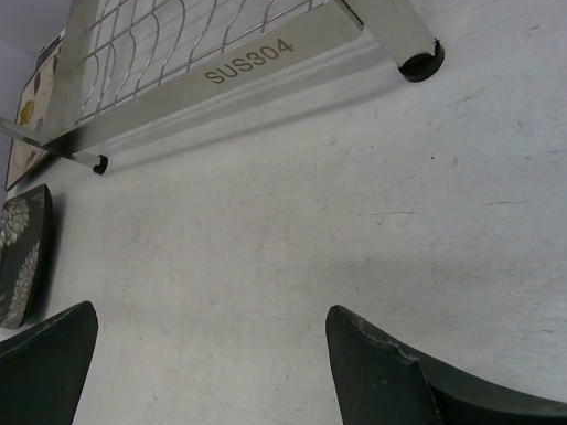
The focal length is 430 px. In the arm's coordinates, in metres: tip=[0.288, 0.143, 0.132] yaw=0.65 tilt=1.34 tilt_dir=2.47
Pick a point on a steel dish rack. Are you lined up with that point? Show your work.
Steel dish rack: at (264, 36)
Going straight down, the gripper lands at: (377, 352)
Gap right in the picture: about -0.003 m
Gap up in the picture: about 0.157 m
Picture right, in the arm's axes = (cos(yaw), sin(yaw)) = (cos(0.65), sin(0.65)) = (0.796, 0.605)
Picture up, in the arm's axes = (-sin(yaw), cos(yaw)) = (-0.605, 0.796)
Move = gap right * picture right + gap up * picture up = -0.003 * (0.796, 0.605) + 0.157 * (-0.605, 0.796) = (-0.097, 0.123) m
Goal = tip + move = (0.288, 0.143) + (-0.097, 0.123) = (0.191, 0.266) m
Distance to move = sqrt((-0.097)^2 + 0.123^2) = 0.157 m
Lined up (within 0.02 m)? 0.157 >= 0.02, so no
